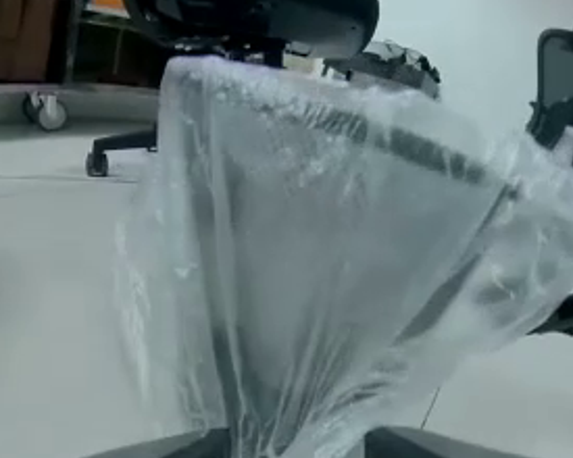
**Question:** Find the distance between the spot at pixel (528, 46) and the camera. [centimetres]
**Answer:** approximately 214.7 centimetres

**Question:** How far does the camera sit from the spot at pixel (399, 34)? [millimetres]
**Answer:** approximately 2797 millimetres

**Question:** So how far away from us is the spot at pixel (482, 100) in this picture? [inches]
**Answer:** approximately 96.9 inches

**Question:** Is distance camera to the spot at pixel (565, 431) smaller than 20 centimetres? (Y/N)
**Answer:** N

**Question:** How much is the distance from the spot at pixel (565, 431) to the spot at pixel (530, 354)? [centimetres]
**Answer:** approximately 20.0 centimetres

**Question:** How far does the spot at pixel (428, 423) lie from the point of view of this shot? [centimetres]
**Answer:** approximately 30.2 centimetres

